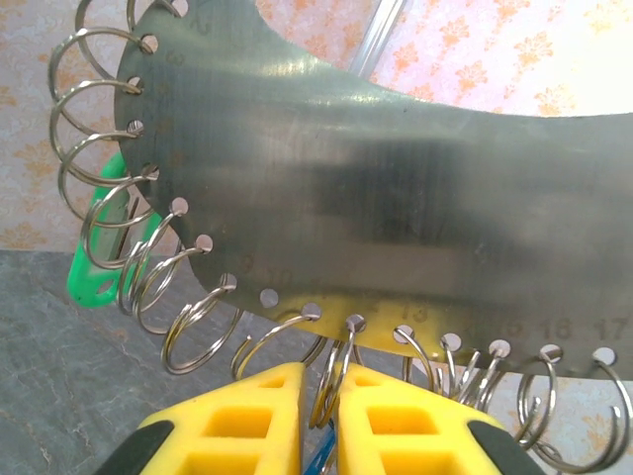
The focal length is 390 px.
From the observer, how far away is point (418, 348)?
0.268ft

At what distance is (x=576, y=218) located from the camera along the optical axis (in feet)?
0.240

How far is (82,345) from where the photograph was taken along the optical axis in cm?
38.1

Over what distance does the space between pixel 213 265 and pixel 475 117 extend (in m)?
0.062

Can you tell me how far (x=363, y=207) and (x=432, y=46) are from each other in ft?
2.431

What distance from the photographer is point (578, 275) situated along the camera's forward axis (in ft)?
0.245

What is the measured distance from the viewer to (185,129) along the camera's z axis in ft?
0.269

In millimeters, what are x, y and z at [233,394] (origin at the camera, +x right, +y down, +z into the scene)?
(-16, 30, 73)

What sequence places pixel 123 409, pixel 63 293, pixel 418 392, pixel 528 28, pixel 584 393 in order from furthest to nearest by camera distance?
pixel 528 28 > pixel 584 393 > pixel 63 293 > pixel 123 409 > pixel 418 392

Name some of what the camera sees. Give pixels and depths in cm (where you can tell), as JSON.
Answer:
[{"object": "green key", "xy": [99, 247]}, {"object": "plate", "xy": [396, 198], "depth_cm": 7.7}, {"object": "blue key", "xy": [321, 457]}]

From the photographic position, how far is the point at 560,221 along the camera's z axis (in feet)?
0.242

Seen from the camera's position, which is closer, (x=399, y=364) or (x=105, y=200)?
(x=105, y=200)

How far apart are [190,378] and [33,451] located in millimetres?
146

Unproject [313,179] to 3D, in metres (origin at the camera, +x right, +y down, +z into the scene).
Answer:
(-0.002, -0.011, 0.079)

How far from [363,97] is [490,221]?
0.035 meters

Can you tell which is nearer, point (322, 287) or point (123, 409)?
point (322, 287)

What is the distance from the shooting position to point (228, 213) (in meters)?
0.083

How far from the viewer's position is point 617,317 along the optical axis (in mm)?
74
